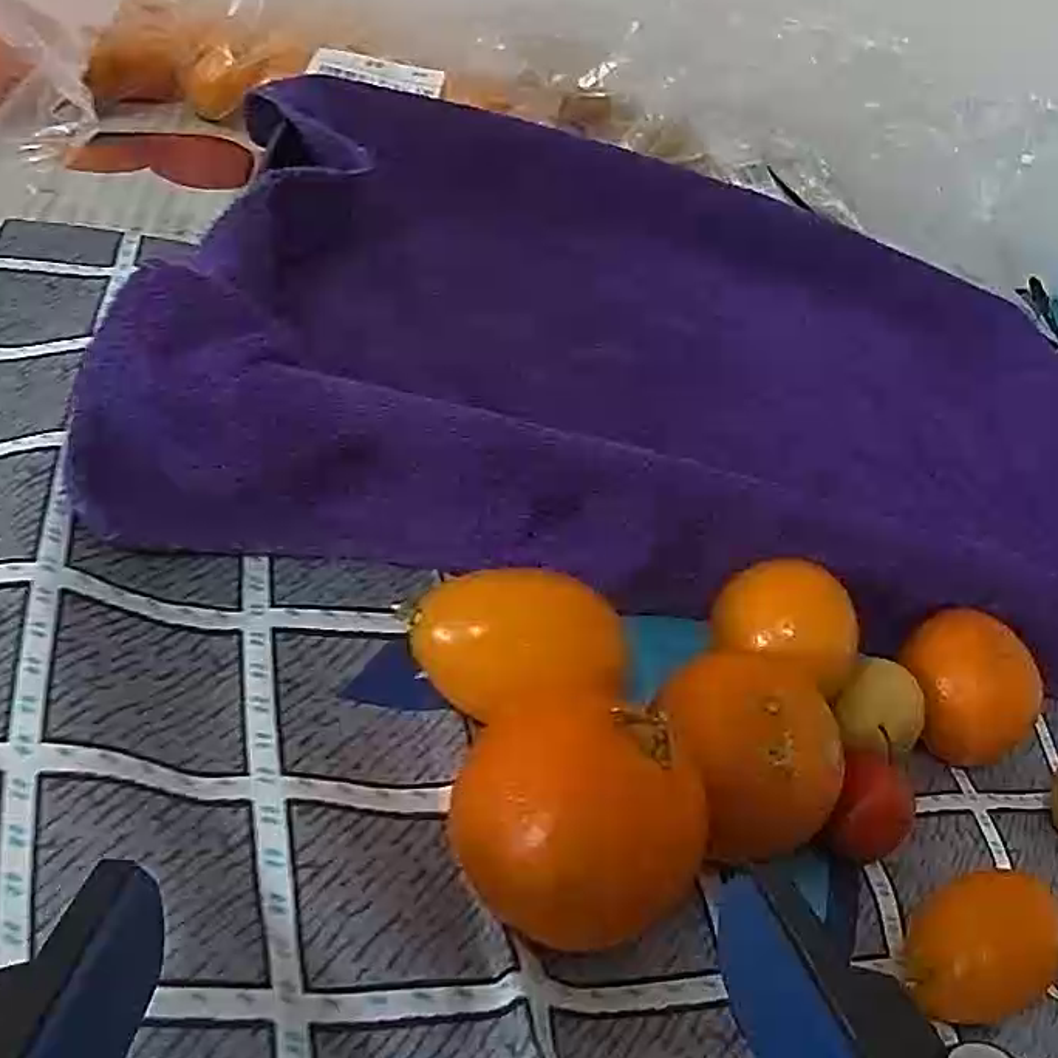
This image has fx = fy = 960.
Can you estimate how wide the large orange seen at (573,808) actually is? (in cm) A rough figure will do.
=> Probably around 4 centimeters.
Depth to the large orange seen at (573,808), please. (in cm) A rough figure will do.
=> I'd estimate 14 centimeters.
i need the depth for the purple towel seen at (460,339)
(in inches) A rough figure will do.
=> 10 inches, roughly.
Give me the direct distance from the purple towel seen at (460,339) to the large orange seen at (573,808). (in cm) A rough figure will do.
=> 17 centimeters
